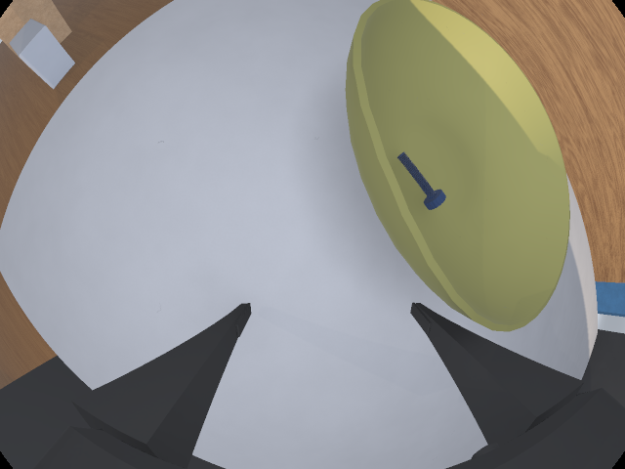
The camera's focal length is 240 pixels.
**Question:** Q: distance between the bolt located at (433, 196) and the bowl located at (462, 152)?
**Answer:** about 66 mm

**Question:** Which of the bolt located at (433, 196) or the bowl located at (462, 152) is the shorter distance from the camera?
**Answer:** the bolt

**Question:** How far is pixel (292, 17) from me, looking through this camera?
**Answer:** about 130 mm

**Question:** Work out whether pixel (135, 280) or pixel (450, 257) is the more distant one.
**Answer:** pixel (450, 257)

